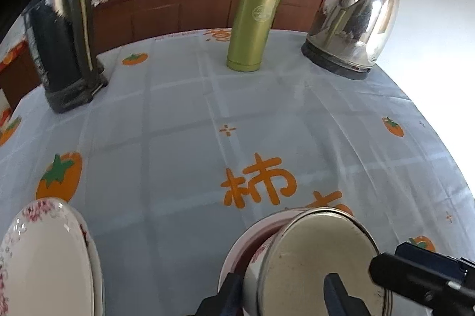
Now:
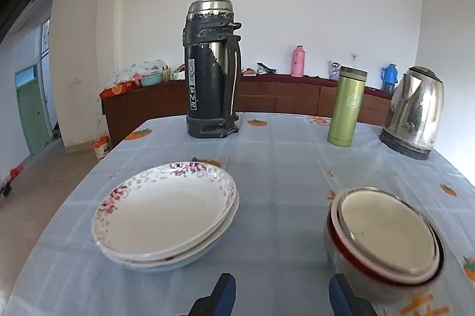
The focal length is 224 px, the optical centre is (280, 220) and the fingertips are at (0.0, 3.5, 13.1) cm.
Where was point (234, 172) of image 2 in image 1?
[96, 172]
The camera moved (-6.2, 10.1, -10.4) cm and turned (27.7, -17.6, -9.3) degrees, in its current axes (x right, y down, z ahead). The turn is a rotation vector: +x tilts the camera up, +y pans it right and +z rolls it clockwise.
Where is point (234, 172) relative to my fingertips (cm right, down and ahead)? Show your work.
In image 1: (96, 172)
Lens distortion: too large to triangulate
Depth ≈ 35.9 cm
Right of the camera ≈ -7.7 cm
Down from the camera ≈ -8.0 cm
From the fingertips = (right, down, depth) - fingertips = (-7.7, -8.0, 35.9) - (0.0, 3.5, 13.1) = (-7.7, -11.5, 22.8) cm
Between the fingers? no
